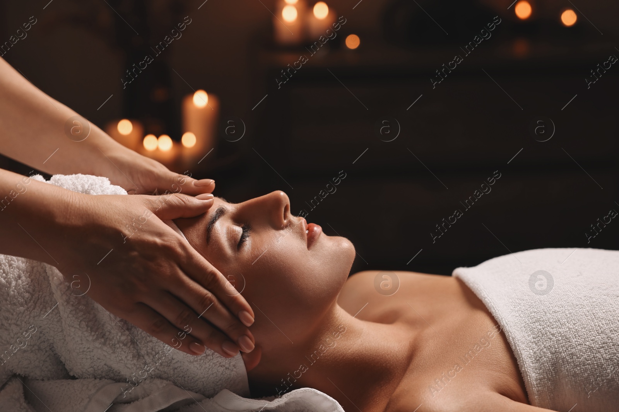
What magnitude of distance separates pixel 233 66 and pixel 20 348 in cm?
179

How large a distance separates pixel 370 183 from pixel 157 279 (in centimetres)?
153

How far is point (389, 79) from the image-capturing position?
6.80 feet

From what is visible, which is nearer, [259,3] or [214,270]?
[214,270]

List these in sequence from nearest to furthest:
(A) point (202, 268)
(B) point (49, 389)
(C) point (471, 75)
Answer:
(A) point (202, 268) < (B) point (49, 389) < (C) point (471, 75)

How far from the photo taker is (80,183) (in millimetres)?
916

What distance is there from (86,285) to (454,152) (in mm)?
1779

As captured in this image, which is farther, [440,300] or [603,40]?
[603,40]

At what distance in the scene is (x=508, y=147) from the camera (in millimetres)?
2064

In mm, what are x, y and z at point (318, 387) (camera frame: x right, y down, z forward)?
(21, 406, 956)

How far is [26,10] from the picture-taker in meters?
2.10

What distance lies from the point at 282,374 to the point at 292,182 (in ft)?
4.14

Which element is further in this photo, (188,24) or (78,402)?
(188,24)

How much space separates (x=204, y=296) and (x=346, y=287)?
74 centimetres

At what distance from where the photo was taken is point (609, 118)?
6.70 ft

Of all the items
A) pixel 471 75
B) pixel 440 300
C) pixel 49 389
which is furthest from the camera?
pixel 471 75

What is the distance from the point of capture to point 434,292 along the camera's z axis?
114 cm

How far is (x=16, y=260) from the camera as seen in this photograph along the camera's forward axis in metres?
0.79

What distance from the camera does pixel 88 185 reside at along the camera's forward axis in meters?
0.91

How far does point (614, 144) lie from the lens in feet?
6.77

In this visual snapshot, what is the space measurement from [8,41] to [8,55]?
7cm

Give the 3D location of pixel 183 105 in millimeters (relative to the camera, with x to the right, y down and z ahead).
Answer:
(-652, -522, 2225)

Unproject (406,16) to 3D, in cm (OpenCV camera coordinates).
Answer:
(49, -96, 217)
